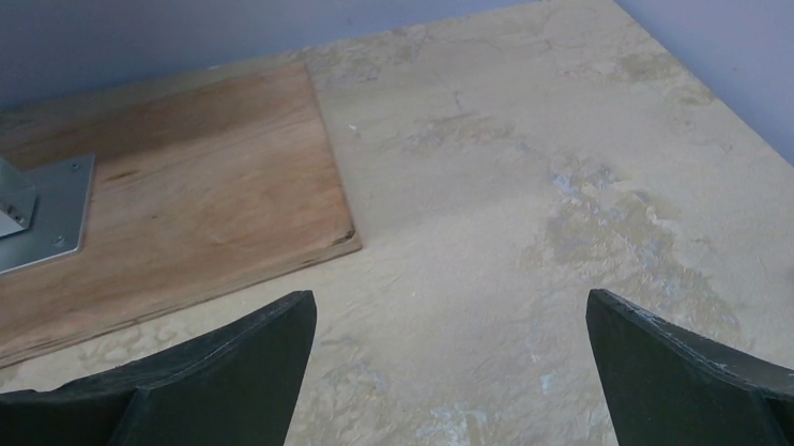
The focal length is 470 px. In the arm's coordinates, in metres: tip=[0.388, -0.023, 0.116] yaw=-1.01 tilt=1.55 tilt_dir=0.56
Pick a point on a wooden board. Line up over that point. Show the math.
Wooden board: at (217, 214)
Where the gripper would land: (471, 421)
Error right in the image: about -0.163 m
Error up in the image: about 0.131 m
Image right, in the arm's axes = (cos(yaw), sin(yaw)) = (cos(-1.01), sin(-1.01)) = (0.532, -0.847)
Image up, in the arm's axes = (-sin(yaw), cos(yaw)) = (0.847, 0.532)
Move = error right * image right + error up * image up = -0.163 * (0.532, -0.847) + 0.131 * (0.847, 0.532) = (0.024, 0.208) m
Target = tip + move = (0.388, -0.023) + (0.024, 0.208) = (0.412, 0.185) m
Length of the move = sqrt(0.024^2 + 0.208^2) = 0.209 m
Lined up already (within 0.02 m)? 0.209 >= 0.02, so no
